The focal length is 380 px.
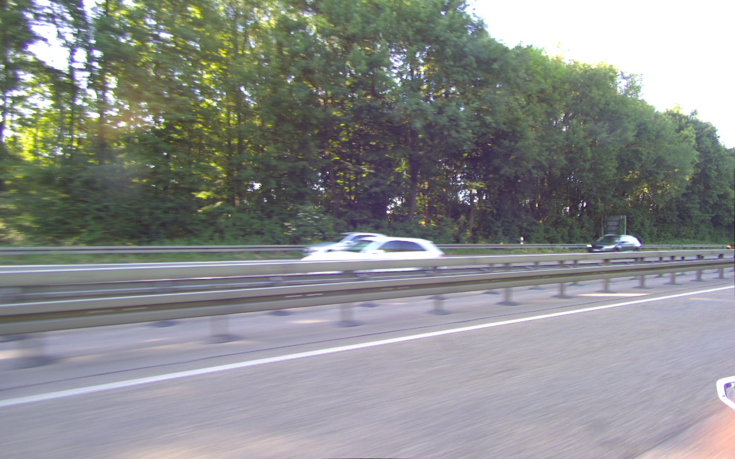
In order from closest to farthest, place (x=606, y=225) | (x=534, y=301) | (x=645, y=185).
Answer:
1. (x=534, y=301)
2. (x=606, y=225)
3. (x=645, y=185)

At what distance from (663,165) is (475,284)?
160 ft

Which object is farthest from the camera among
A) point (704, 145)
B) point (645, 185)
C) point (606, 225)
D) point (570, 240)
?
point (704, 145)

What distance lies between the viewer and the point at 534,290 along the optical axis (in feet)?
33.0

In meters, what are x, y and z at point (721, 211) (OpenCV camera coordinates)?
(51.04, -2.87, 54.77)

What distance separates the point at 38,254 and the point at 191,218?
24.2 ft

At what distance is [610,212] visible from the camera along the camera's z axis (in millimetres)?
42748

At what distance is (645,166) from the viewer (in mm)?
41097

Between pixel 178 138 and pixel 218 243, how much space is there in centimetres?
596

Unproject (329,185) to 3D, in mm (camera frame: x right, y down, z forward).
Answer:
(-3209, -3504, 29300)

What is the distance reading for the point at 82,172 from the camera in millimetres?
17820

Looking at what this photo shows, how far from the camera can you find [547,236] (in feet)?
127

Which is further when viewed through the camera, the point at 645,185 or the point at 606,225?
the point at 645,185

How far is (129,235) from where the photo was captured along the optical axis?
20472mm

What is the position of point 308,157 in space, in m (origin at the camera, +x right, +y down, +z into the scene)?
(-3.97, -4.57, 24.06)

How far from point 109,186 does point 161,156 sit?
2.99 meters

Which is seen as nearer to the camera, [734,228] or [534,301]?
[534,301]

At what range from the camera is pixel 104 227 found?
1914 cm

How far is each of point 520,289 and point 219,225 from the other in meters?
17.5

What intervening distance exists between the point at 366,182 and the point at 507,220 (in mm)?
16767

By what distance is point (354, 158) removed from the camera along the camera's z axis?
29983 mm

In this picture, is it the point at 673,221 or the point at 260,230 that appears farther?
the point at 673,221

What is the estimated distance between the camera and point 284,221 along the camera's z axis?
24.6m
